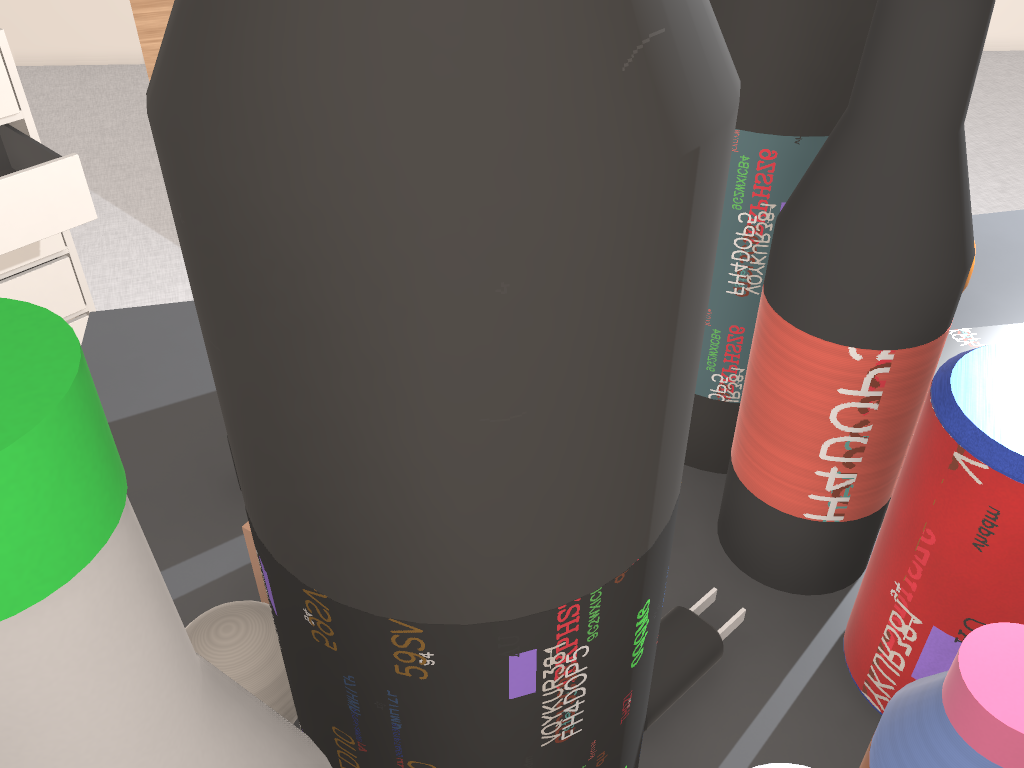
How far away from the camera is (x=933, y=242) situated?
0.878ft

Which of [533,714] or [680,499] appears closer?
[533,714]

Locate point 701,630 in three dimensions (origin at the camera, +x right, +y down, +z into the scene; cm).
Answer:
(6.5, 8.5, 32.2)

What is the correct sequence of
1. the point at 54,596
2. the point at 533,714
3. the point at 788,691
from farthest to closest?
the point at 788,691
the point at 533,714
the point at 54,596

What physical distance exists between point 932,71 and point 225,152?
0.205 meters

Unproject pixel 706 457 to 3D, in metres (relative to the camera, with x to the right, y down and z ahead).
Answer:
(0.084, 0.032, 0.405)

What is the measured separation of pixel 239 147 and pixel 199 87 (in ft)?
0.036

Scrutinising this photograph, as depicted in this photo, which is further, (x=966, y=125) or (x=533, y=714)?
(x=966, y=125)

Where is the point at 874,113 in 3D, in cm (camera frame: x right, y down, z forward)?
(10.1, -7.5, 26.0)

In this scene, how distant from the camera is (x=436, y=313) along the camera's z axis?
0.118 meters

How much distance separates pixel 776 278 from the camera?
11.71 inches

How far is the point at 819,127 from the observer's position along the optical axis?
310 millimetres

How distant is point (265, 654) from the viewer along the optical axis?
0.285 meters

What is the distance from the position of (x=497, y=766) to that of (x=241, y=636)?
0.129 m

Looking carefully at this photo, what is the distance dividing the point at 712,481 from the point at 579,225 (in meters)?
0.307

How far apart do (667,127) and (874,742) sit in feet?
0.596

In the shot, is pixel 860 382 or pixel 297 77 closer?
pixel 297 77

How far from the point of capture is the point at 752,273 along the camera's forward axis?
0.346 metres

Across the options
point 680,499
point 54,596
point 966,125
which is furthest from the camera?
point 966,125

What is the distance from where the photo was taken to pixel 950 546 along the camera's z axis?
0.261 metres

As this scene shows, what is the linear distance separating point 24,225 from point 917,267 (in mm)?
1563

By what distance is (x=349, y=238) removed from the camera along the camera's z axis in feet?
0.368

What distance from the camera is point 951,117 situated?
0.256 metres
